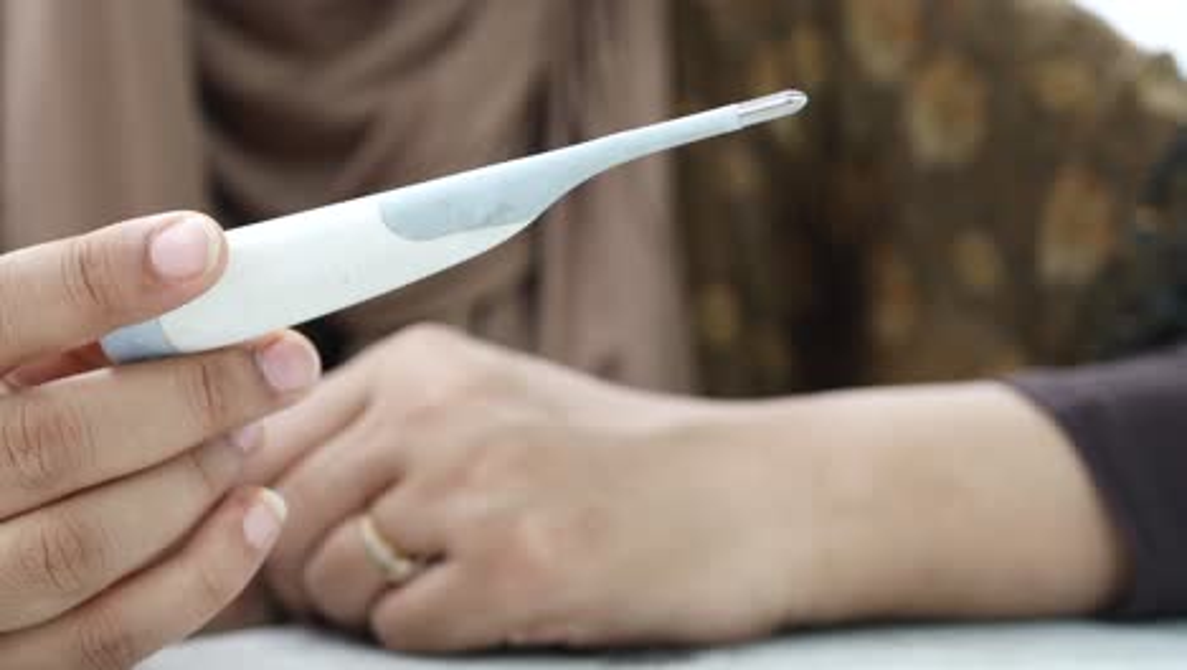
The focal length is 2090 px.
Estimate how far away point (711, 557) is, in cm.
43.6
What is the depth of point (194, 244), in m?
0.342
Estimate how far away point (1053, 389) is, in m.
0.471
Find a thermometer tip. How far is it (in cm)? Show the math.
Pixel: (772, 107)
Endpoints: (739, 118), (807, 97)
Size in pixels = √((807 − 739)² + (118 − 97)²) = 71 px
Actual size ≈ 1.2 cm
Depth = focal length × actual size ÷ size in pixels = 2090 × 1.2 ÷ 71 = 35.3 cm
